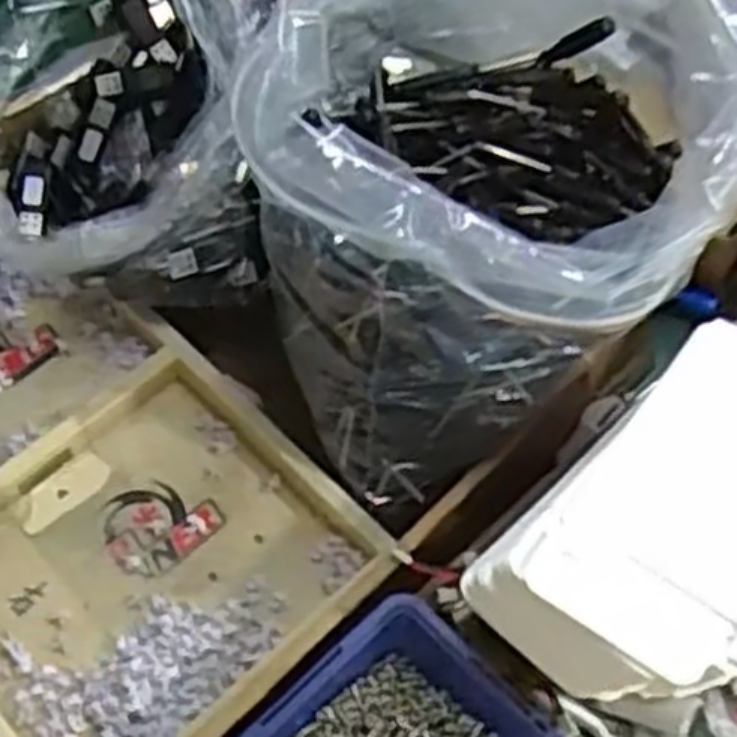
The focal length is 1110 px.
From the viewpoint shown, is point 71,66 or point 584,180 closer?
point 584,180

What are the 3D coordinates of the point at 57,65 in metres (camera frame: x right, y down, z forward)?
(-0.182, -0.178, 0.638)

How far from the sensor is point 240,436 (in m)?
0.575

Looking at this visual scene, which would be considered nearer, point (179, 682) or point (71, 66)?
point (179, 682)

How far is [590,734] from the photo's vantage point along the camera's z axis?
1.574 ft

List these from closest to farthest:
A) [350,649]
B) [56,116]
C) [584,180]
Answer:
[350,649]
[584,180]
[56,116]

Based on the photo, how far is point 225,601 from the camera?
0.524m

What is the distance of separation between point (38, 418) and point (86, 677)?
0.466 feet

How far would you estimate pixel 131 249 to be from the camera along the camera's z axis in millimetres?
558

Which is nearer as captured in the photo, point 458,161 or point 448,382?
point 448,382

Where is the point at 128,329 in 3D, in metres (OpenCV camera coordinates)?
(-0.132, -0.021, 0.600)

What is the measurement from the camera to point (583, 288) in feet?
1.405

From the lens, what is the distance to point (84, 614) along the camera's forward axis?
1.699 ft

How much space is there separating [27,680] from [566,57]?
0.398m

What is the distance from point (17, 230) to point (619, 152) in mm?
319

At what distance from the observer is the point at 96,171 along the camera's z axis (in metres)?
0.626

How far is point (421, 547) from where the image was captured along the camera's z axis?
19.99 inches

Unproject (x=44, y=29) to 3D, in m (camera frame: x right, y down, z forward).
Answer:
(-0.184, -0.192, 0.616)

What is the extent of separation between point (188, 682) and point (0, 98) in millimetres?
332

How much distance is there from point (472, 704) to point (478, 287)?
17.2 centimetres

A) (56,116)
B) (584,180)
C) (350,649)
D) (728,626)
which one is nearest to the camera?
(728,626)

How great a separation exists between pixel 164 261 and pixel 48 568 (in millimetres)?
163

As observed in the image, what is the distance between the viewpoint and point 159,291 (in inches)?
22.55
